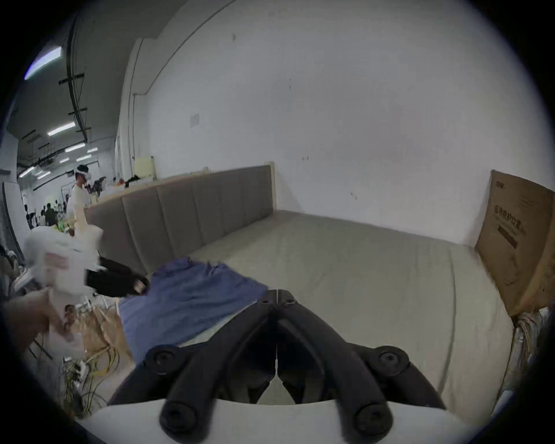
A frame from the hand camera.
Q: Give the depth of pixel <233, 196> relative to the camera.
A: 89.7 centimeters
Q: What is the direct line distance between pixel <253, 192> and pixel <269, 112>?
A: 62.8 centimeters
Q: distance from pixel <285, 201> to pixel <370, 155>?
A: 68.3 centimeters
Q: Depth ordering question: pixel <197, 145> in front of pixel <285, 201> relative to the camera? (Y/N)
A: N
Q: By how much does the camera's distance to pixel <269, 112> exceed its distance to pixel <370, 155>?
A: 25.8 centimeters
